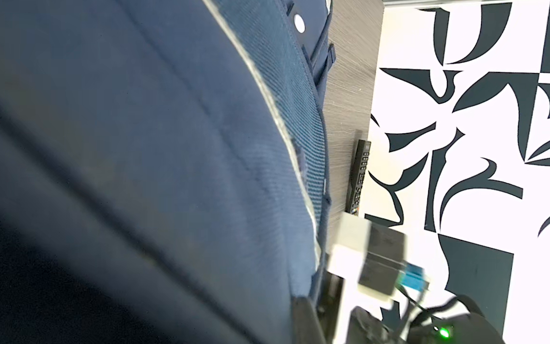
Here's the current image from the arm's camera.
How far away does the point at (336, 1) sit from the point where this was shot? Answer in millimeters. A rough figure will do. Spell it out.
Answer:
Four hundred seventy-one millimetres
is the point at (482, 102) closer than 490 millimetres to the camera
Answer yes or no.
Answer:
No
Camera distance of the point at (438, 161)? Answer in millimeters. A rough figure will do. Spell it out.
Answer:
Seven hundred four millimetres
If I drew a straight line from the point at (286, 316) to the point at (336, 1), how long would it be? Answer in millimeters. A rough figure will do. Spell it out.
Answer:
Four hundred eighty-four millimetres
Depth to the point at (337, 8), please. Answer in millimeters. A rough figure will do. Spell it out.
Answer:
Four hundred seventy-nine millimetres
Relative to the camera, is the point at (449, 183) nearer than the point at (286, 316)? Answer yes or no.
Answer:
No
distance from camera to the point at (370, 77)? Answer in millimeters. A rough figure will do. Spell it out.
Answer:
Six hundred sixty-six millimetres
